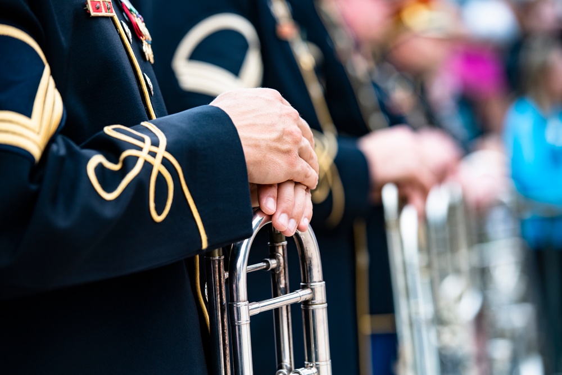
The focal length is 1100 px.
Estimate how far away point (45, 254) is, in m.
1.168
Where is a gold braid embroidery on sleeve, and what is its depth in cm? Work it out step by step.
Location: (139, 165)
Endpoints: (103, 130), (207, 239)
Apparent span = √((207 - 103)² + (239 - 130)²) = 151 px
Physical span ≈ 17.0 cm
Distance from the camera = focal length · physical span / apparent span = 1100 · 17.0 / 151 = 123.8 cm
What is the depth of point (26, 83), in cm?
120.5
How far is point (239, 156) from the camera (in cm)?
130.7
